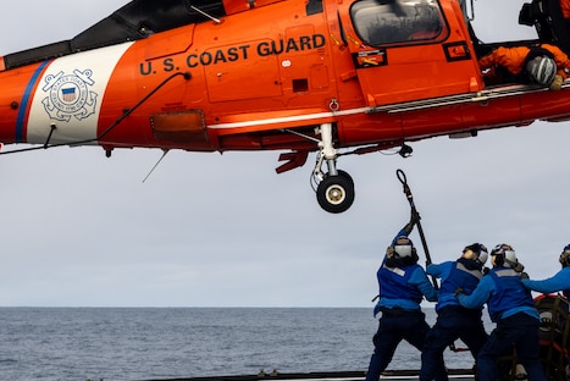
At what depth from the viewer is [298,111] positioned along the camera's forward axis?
15.5 metres

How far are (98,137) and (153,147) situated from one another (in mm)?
858

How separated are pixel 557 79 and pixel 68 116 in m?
6.95

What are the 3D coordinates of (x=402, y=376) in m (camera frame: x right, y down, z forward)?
(1.93, 3.07, 18.12)

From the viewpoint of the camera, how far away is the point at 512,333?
12747 millimetres

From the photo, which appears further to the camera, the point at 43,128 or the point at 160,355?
the point at 160,355

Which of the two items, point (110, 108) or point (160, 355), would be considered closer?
point (110, 108)

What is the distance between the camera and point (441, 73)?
15244 mm

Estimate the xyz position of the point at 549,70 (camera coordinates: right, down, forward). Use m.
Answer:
(3.62, -1.64, 14.96)

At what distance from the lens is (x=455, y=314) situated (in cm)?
1355

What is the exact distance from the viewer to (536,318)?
41.7ft

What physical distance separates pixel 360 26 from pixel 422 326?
4.25 meters

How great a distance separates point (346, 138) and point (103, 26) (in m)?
4.04

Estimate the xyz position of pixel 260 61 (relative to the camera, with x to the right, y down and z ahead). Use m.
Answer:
(-0.35, -1.82, 15.44)

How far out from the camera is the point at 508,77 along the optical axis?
15.5 metres

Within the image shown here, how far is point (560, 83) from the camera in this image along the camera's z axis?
49.9 ft

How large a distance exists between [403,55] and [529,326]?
4431mm

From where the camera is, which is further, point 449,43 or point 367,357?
point 367,357

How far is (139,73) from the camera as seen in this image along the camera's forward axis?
15.8 m

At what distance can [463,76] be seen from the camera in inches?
600

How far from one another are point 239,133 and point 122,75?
6.23 feet
